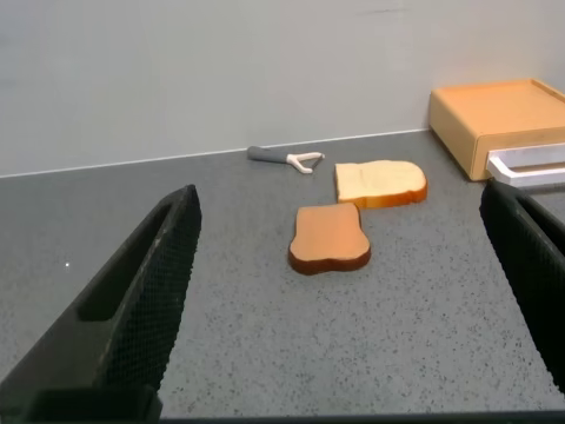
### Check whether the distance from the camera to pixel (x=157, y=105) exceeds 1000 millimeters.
no

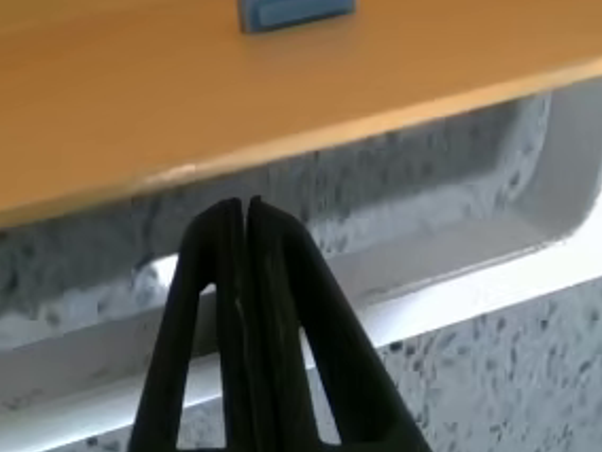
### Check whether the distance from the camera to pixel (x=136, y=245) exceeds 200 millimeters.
no

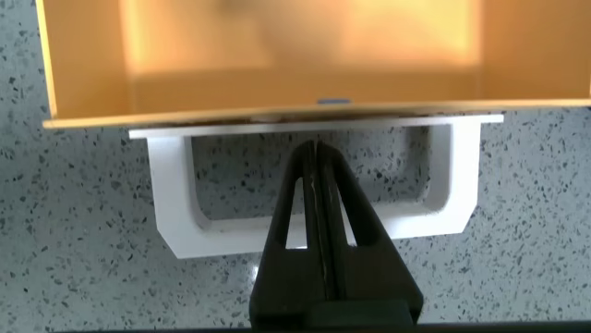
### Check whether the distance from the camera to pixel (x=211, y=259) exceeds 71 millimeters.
yes

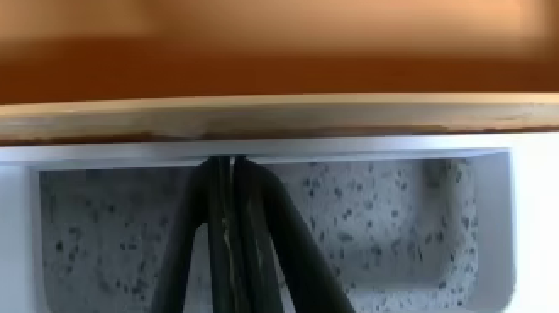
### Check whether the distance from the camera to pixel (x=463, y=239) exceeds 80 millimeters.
yes

